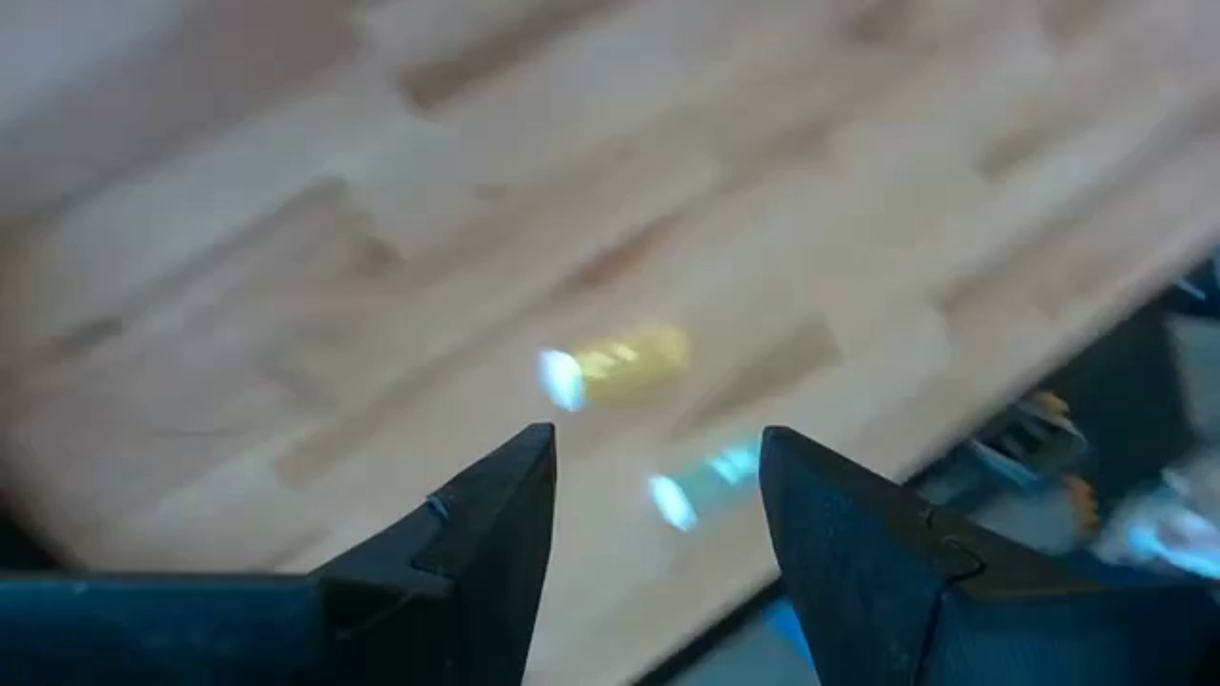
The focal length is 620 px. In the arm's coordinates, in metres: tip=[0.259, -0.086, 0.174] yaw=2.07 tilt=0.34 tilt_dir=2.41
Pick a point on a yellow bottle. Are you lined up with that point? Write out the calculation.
Yellow bottle: at (620, 359)
Spot straight below the gripper: (505, 297)
Gap right in the image ≈ 0.057 m
Gap up in the image ≈ -0.034 m
Image right, in the arm's axes = (cos(yaw), sin(yaw)) = (cos(2.07), sin(2.07)) = (-0.479, 0.878)
Image up, in the arm's axes = (-sin(yaw), cos(yaw)) = (-0.878, -0.479)
Move = gap right · image right + gap up · image up = 0.057 · (-0.479, 0.878) + (-0.034) · (-0.878, -0.479) = (0.003, 0.066) m
Target = tip + move = (0.259, -0.086) + (0.003, 0.066) = (0.262, -0.020) m
Length of the move = √(0.003² + 0.066²) = 0.066 m
Lined up (within 0.02 m)? 0.066 ≥ 0.02, so no
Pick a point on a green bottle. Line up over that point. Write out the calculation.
Green bottle: at (691, 484)
Spot straight below the gripper: (505, 297)
Gap right in the image ≈ 0.100 m
Gap up in the image ≈ -0.111 m
Image right, in the arm's axes = (cos(yaw), sin(yaw)) = (cos(2.07), sin(2.07)) = (-0.479, 0.878)
Image up, in the arm's axes = (-sin(yaw), cos(yaw)) = (-0.878, -0.479)
Move = gap right · image right + gap up · image up = 0.100 · (-0.479, 0.878) + (-0.111) · (-0.878, -0.479) = (0.050, 0.141) m
Target = tip + move = (0.259, -0.086) + (0.050, 0.141) = (0.309, 0.055) m
Length of the move = √(0.050² + 0.141²) = 0.150 m
Lined up to begin with (within 0.02 m)? 0.150 ≥ 0.02, so no
